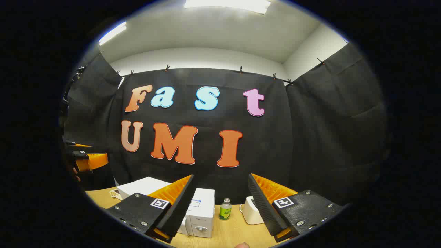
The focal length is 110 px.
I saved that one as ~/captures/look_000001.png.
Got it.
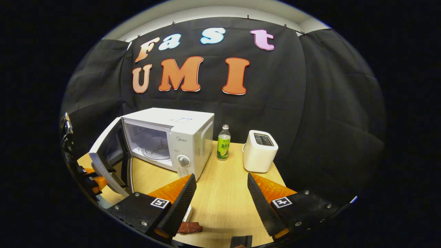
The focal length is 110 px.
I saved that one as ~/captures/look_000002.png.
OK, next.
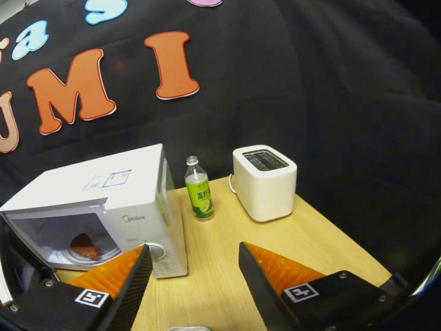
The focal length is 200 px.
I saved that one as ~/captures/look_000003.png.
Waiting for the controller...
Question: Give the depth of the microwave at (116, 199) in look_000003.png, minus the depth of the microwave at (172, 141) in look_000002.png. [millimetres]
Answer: -76 millimetres

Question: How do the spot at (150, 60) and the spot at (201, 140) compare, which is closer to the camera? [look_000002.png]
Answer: The spot at (201, 140)

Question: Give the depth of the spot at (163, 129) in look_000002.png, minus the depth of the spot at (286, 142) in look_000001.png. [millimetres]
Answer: -429 millimetres

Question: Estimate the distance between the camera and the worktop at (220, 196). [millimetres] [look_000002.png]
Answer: 326 millimetres

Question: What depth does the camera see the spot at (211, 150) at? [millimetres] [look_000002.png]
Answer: 631 millimetres

